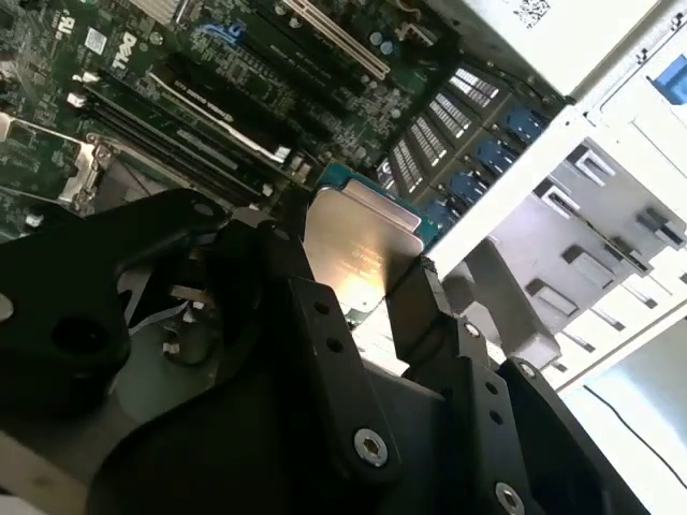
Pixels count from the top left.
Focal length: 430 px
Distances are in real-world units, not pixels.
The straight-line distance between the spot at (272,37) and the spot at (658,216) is 0.358 m.
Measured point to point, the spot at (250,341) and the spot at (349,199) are 0.061 m apart.
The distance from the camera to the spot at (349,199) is 0.134 m.
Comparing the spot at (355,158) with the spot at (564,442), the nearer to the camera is the spot at (564,442).
